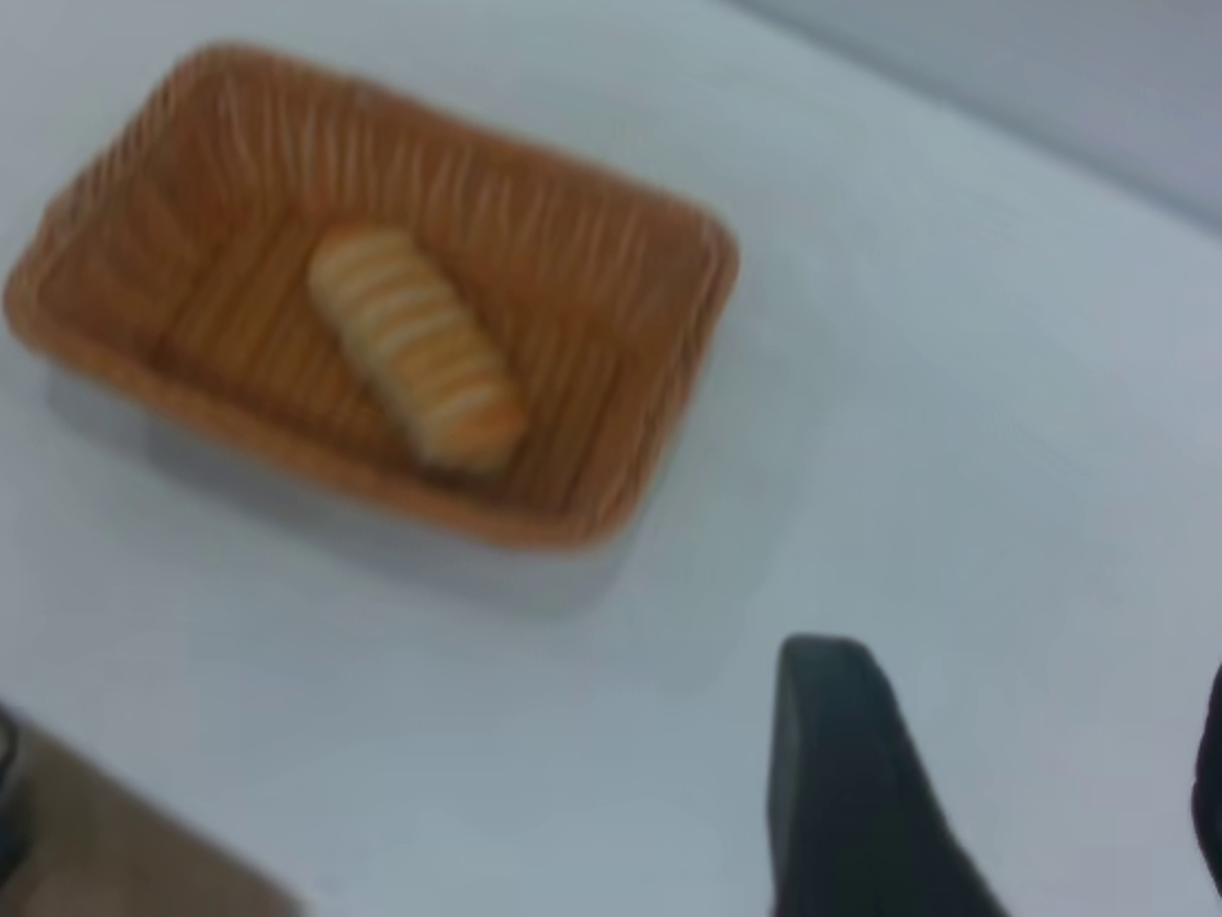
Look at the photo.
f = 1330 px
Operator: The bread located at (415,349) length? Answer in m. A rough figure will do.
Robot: About 0.15 m.
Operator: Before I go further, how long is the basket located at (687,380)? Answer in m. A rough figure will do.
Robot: About 0.29 m.
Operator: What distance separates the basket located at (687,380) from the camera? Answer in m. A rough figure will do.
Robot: About 0.58 m.
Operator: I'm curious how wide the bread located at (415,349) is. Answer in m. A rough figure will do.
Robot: About 0.06 m.
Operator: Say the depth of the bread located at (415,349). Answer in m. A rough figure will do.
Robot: About 0.62 m.
